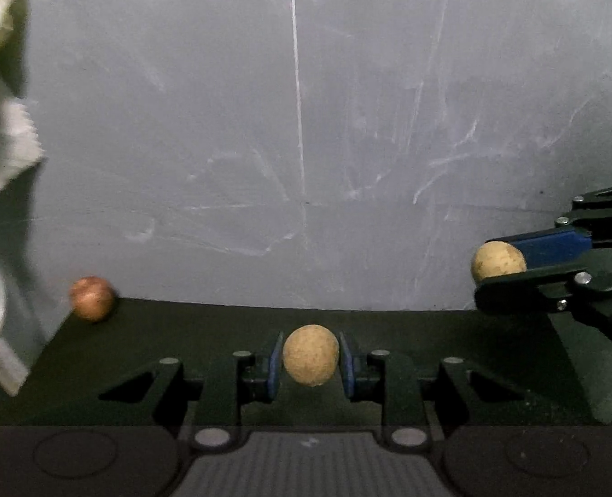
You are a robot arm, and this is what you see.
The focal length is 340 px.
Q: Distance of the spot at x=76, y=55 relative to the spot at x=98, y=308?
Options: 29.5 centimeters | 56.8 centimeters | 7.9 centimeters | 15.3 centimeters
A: 29.5 centimeters
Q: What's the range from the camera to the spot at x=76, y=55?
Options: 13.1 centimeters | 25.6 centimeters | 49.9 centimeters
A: 25.6 centimeters
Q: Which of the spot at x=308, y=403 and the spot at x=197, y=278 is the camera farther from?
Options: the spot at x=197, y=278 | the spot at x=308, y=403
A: the spot at x=197, y=278
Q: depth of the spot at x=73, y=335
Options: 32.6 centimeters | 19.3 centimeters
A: 32.6 centimeters
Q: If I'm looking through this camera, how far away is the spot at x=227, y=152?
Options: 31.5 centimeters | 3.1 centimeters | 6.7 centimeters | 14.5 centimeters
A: 31.5 centimeters
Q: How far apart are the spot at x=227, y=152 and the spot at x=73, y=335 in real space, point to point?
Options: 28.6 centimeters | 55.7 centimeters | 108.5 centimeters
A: 28.6 centimeters
